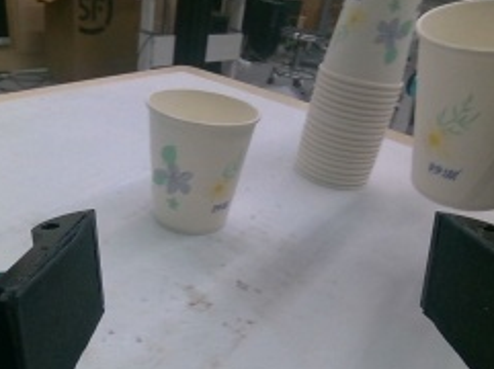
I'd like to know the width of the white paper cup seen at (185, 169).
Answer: 6 centimeters
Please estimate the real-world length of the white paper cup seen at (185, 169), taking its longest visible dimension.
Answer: 10 centimeters
